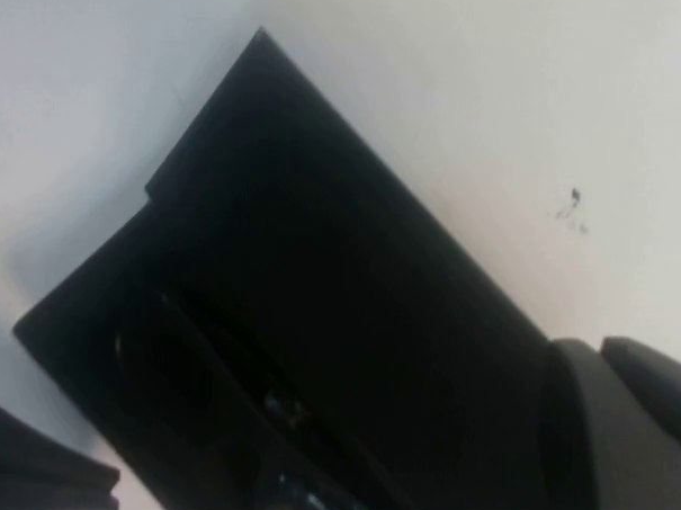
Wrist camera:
depth to point column 591, row 30 (inches): 10.4
closest to lens, point column 48, row 38 or point column 139, row 283: point column 139, row 283
Distance (point column 387, row 122, point column 591, row 30) (inches): 3.3
depth to point column 15, row 0 (inches): 12.0
depth of point column 3, row 384 (inches): 11.2
point column 387, row 122 z distance from camera (inches): 10.9
